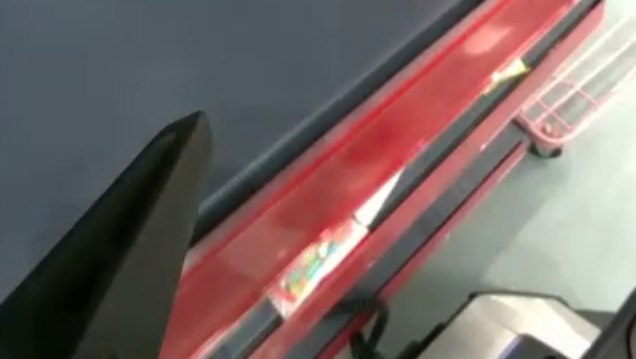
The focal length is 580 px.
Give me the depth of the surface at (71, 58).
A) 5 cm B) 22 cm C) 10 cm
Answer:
B)
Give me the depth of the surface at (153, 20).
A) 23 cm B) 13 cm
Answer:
A)
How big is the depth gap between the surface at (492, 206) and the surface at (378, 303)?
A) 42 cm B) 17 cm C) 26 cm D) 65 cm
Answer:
B)
